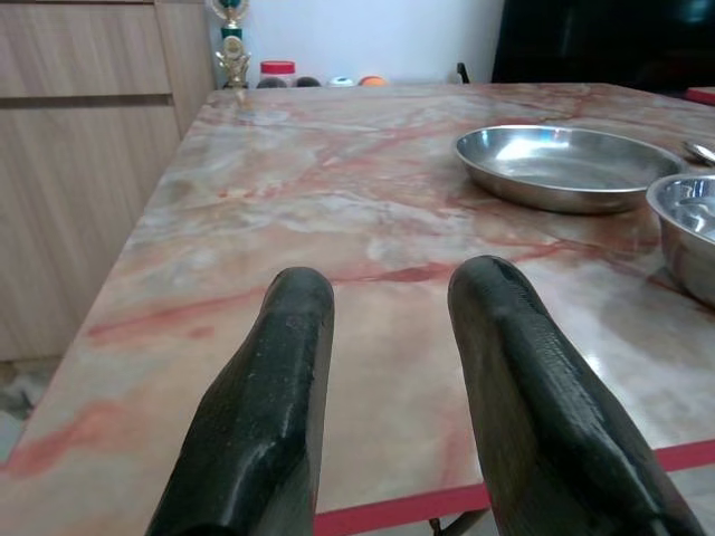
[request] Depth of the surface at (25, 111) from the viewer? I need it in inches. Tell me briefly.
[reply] I'd say 33.5 in.
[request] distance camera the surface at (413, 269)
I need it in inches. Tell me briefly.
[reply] Maybe 11.5 in.
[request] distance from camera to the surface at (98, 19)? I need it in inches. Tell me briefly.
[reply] Around 31.2 in.
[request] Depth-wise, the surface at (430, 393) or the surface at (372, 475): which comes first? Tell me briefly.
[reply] Closer: the surface at (372, 475)
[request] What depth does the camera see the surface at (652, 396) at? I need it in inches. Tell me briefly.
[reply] Around 7.9 in.
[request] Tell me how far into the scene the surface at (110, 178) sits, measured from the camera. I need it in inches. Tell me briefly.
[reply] It's about 37.1 in away.
